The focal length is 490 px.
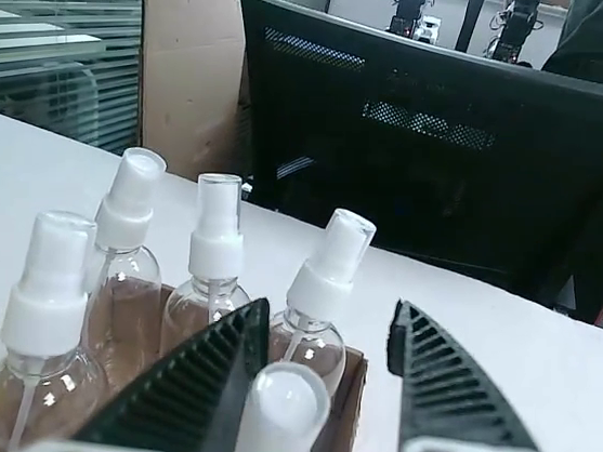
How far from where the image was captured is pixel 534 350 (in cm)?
36.3

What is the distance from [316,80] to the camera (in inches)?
20.17

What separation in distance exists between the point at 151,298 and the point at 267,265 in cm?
16.4

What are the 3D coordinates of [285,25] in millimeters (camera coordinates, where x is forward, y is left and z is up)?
(493, 16, 200)

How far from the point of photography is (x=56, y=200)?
0.415 metres

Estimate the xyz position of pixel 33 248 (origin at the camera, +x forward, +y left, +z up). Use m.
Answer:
(0.146, 0.080, -0.007)

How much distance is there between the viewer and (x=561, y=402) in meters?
0.324

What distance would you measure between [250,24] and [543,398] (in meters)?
0.439

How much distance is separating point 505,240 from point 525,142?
12.8cm

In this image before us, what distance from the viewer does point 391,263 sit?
426 millimetres

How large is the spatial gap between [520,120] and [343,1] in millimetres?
1639

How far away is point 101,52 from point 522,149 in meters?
0.866

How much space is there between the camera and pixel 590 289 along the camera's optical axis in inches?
21.66

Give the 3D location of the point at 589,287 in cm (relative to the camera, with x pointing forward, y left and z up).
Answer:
(54.8, -32.3, -6.9)

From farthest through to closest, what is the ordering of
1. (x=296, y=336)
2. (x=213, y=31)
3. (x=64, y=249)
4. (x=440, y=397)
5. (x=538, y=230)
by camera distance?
(x=213, y=31)
(x=538, y=230)
(x=296, y=336)
(x=64, y=249)
(x=440, y=397)

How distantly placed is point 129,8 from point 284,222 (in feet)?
2.641

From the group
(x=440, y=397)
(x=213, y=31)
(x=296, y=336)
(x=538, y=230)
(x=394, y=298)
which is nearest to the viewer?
(x=440, y=397)

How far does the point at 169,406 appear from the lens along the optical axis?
0.090m

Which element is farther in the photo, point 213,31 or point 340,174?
point 213,31

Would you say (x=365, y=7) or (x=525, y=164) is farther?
(x=365, y=7)

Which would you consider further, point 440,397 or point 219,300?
point 219,300

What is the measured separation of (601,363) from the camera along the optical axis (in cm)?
36.5

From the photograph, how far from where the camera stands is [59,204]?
1.348 feet
